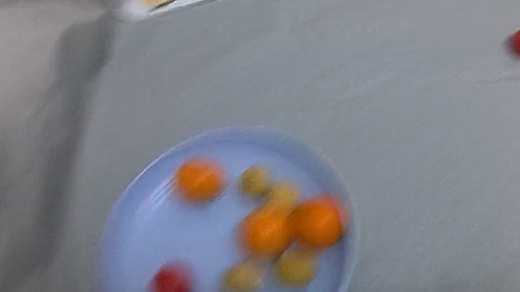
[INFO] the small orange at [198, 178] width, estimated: 4.1 centimetres
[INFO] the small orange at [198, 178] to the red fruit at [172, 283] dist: 8.3 centimetres
